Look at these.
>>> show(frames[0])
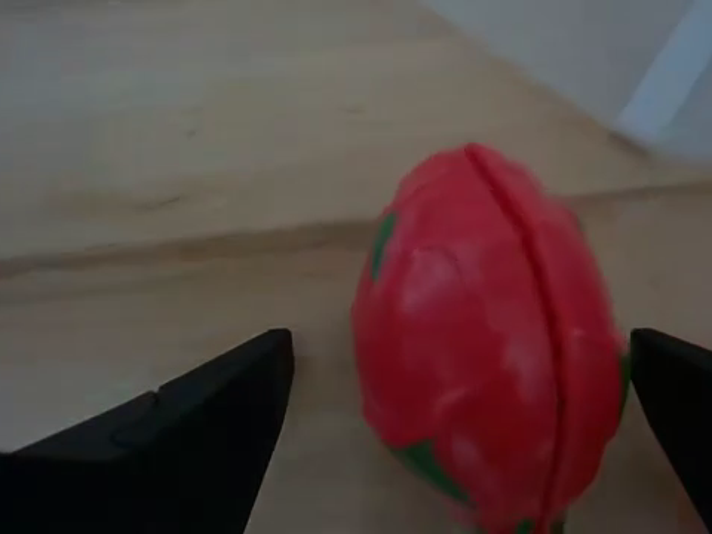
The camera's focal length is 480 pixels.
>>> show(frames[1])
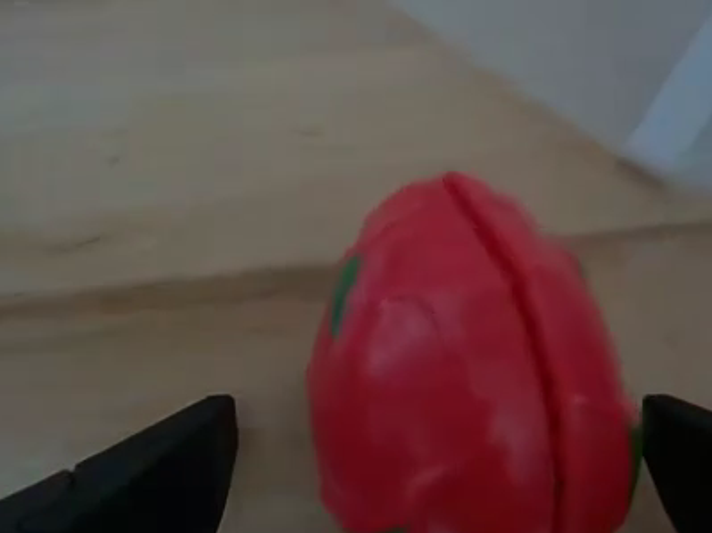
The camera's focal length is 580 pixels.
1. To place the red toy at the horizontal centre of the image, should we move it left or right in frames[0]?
left
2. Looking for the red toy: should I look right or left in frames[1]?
right
